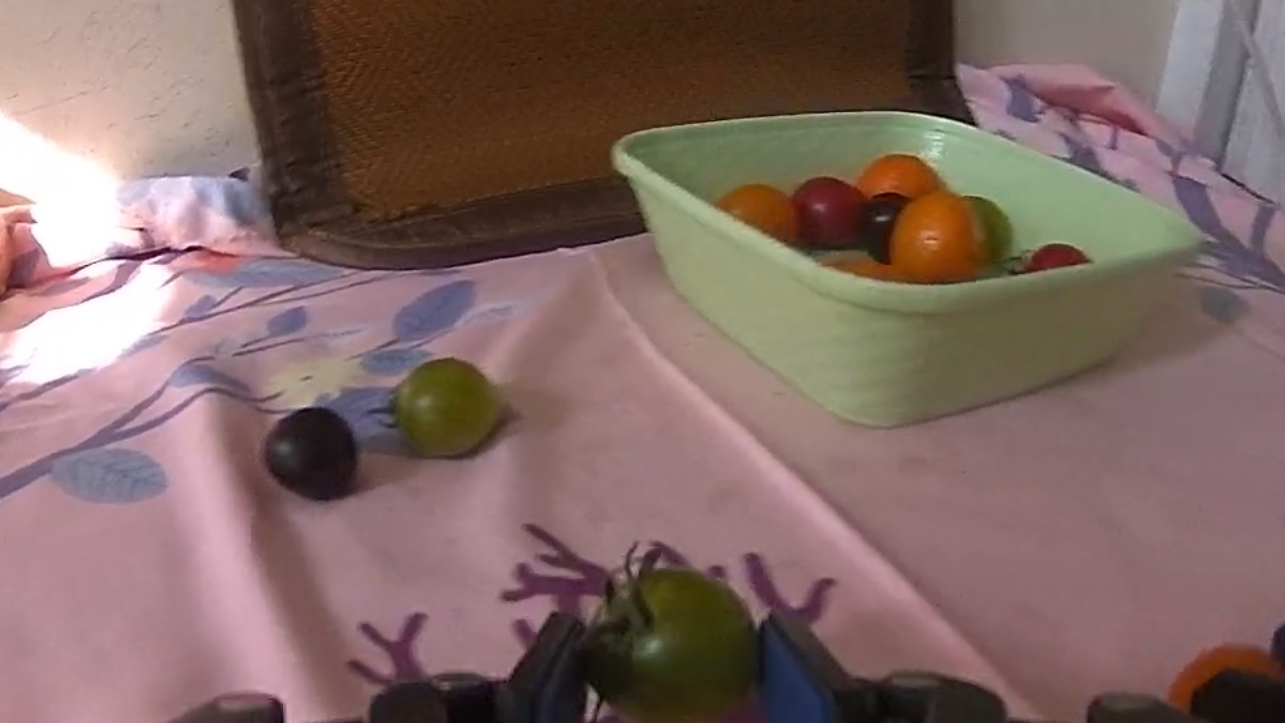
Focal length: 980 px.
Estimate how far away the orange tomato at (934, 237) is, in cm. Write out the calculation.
Real size ≈ 3.4 cm
Opposite edges: (890, 241), (982, 234)
Apparent size = √((982 - 890)² + (241 - 234)²) = 92 px
Distance = focal length · real size / apparent size = 980 · 3.4 / 92 = 36.2 cm
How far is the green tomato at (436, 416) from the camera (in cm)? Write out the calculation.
Real size ≈ 2.8 cm
Opposite edges: (408, 443), (482, 374)
Apparent size = √((482 - 408)² + (443 - 374)²) = 101 px
Distance = focal length · real size / apparent size = 980 · 2.8 / 101 = 27.2 cm
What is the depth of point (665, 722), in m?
0.139
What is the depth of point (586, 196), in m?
0.431
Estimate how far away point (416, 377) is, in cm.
26.0
